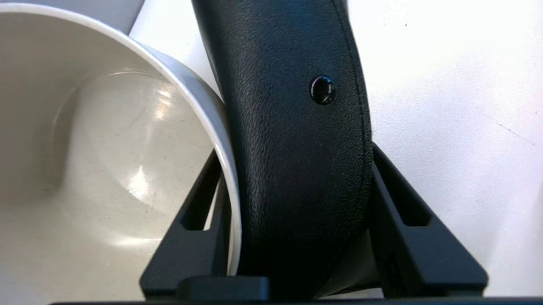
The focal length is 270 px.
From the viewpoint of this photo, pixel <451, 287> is 7.5 centimetres away.
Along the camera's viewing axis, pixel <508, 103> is 11.7 centimetres out.
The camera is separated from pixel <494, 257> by 11.2 centimetres.
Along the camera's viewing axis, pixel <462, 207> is 11.7 centimetres out.
